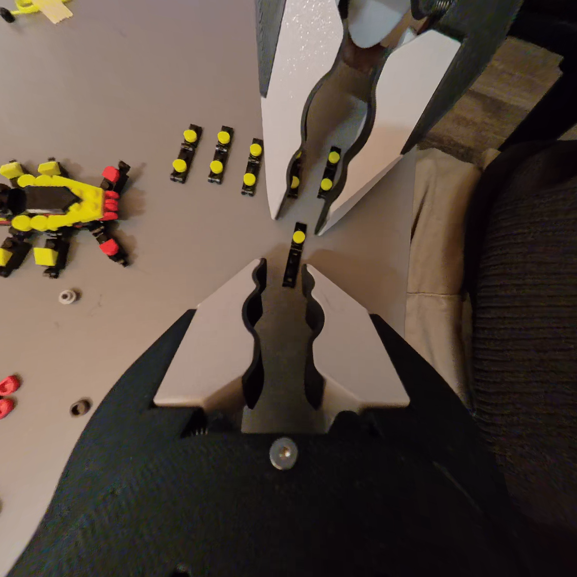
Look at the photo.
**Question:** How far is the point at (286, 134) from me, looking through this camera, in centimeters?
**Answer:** That's 12.1cm.

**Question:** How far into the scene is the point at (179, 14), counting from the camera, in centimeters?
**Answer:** It's 19.3cm away.

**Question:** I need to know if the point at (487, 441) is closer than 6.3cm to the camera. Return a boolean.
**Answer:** false

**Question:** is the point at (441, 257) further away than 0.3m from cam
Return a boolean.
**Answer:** false

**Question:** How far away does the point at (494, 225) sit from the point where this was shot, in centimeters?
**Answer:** 15.7cm.

